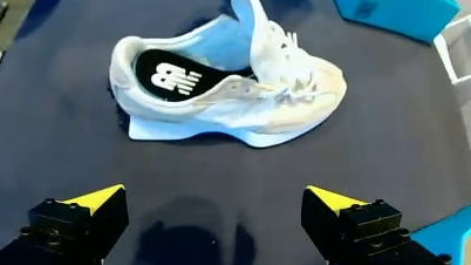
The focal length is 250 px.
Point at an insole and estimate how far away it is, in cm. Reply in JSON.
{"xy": [171, 76], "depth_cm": 25.2}
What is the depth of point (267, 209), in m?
0.27
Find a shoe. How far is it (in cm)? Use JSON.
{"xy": [239, 79], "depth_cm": 20.6}
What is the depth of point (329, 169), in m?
0.29
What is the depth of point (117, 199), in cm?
9.4
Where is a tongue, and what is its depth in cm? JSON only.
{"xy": [247, 6], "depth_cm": 20.2}
